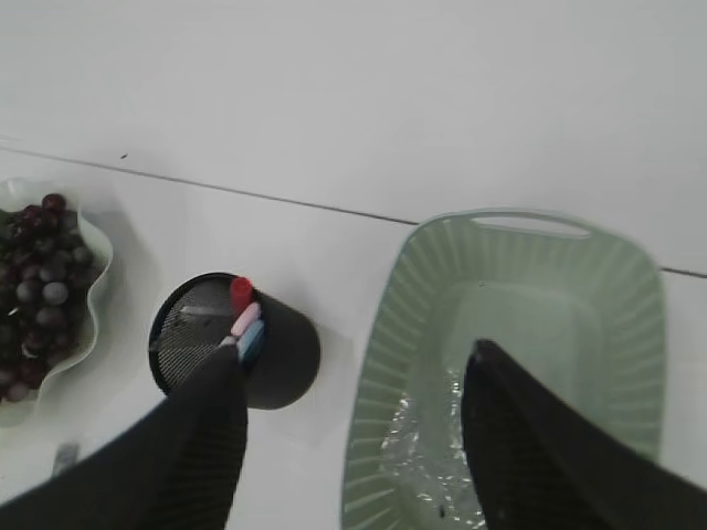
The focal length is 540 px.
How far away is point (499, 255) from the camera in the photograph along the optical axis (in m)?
0.368

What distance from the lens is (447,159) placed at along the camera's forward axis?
1.455 feet

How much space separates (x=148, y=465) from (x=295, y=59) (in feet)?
1.601

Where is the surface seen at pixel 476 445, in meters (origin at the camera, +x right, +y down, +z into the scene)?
(0.024, 0.040, 0.108)

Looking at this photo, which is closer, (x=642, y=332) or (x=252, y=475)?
(x=642, y=332)

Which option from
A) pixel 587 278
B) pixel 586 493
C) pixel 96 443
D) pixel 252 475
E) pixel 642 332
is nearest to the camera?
pixel 586 493

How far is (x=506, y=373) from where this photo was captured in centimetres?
10.0

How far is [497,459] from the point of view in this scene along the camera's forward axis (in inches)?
3.77

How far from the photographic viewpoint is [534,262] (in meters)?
0.364

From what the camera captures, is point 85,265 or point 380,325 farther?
point 85,265

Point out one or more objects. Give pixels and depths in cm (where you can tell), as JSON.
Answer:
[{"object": "basket", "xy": [519, 277], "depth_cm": 38.8}, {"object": "grape", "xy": [28, 287], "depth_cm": 43.1}, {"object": "black mesh pen holder", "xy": [282, 353]}, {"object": "plate", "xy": [94, 277], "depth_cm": 46.9}]

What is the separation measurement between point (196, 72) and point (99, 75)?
4.63 inches

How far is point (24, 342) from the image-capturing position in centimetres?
43.6

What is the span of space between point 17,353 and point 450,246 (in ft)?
1.164

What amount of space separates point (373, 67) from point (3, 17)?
0.484 m

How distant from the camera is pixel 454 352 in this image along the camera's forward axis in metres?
0.392

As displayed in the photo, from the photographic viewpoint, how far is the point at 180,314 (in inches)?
13.84

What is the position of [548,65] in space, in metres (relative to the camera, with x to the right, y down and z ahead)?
(0.156, -0.144, 0.441)
